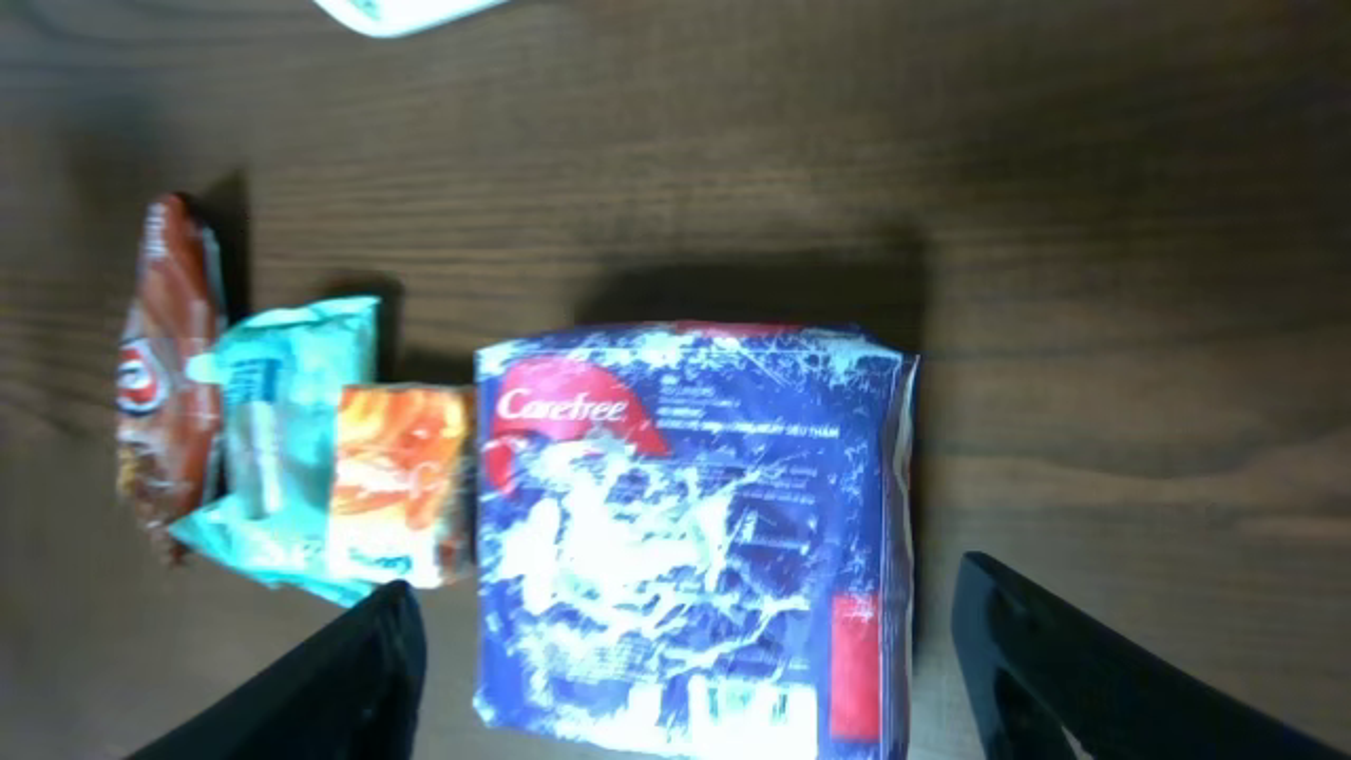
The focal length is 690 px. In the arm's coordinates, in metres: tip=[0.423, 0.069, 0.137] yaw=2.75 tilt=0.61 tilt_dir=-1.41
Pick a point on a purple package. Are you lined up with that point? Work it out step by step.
Purple package: at (697, 560)
Spot straight below the gripper: (782, 539)
Error right in the picture: about -0.022 m
Error up in the picture: about -0.006 m
Picture right, in the arm's axes = (cos(yaw), sin(yaw)) = (cos(2.75), sin(2.75)) = (-0.924, 0.382)
Picture up, in the arm's axes = (-sin(yaw), cos(yaw)) = (-0.382, -0.924)
Move = error right * picture right + error up * picture up = -0.022 * (-0.924, 0.382) + (-0.006) * (-0.382, -0.924) = (0.023, -0.003) m
Goal = tip + move = (0.423, 0.069) + (0.023, -0.003) = (0.446, 0.066) m
Length of the move = sqrt(0.023^2 + (-0.003)^2) = 0.023 m
Lined up (within 0.02 m)? 0.023 >= 0.02, so no
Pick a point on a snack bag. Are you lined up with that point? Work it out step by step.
Snack bag: at (406, 423)
Spot straight below the gripper: (782, 539)
Error right in the picture: about -0.143 m
Error up in the picture: about 0.030 m
Picture right, in the arm's axes = (cos(yaw), sin(yaw)) = (cos(2.75), sin(2.75)) = (-0.924, 0.382)
Picture up, in the arm's axes = (-sin(yaw), cos(yaw)) = (-0.382, -0.924)
Move = error right * picture right + error up * picture up = -0.143 * (-0.924, 0.382) + 0.030 * (-0.382, -0.924) = (0.121, -0.082) m
Goal = tip + move = (0.423, 0.069) + (0.121, -0.082) = (0.544, -0.013) m
Length of the move = sqrt(0.121^2 + (-0.082)^2) = 0.146 m
Lined up (within 0.02 m)? 0.146 >= 0.02, so no
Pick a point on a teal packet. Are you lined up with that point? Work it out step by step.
Teal packet: at (298, 351)
Spot straight below the gripper: (782, 539)
Error right in the picture: about -0.194 m
Error up in the picture: about 0.057 m
Picture right, in the arm's axes = (cos(yaw), sin(yaw)) = (cos(2.75), sin(2.75)) = (-0.924, 0.382)
Picture up, in the arm's axes = (-sin(yaw), cos(yaw)) = (-0.382, -0.924)
Move = error right * picture right + error up * picture up = -0.194 * (-0.924, 0.382) + 0.057 * (-0.382, -0.924) = (0.157, -0.127) m
Goal = tip + move = (0.423, 0.069) + (0.157, -0.127) = (0.580, -0.058) m
Length of the move = sqrt(0.157^2 + (-0.127)^2) = 0.202 m
Lined up (within 0.02 m)? 0.202 >= 0.02, so no
